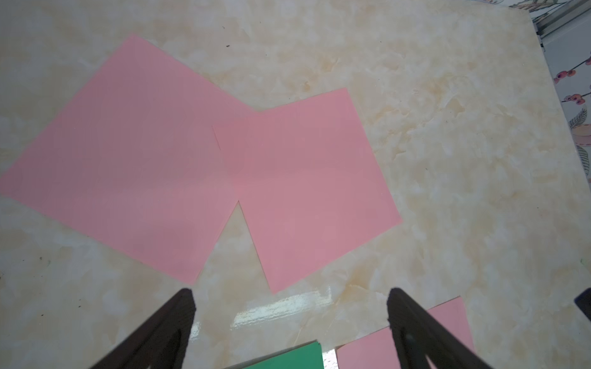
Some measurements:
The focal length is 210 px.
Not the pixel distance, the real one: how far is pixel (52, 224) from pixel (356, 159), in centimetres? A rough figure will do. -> Looks like 32 centimetres.
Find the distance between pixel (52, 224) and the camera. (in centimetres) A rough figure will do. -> That's 19 centimetres.
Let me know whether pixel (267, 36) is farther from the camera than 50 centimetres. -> no
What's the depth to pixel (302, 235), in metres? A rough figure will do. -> Roughly 0.25 metres.
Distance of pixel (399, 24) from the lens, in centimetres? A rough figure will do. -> Roughly 35 centimetres from the viewpoint.
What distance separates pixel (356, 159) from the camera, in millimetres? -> 284 millimetres from the camera.
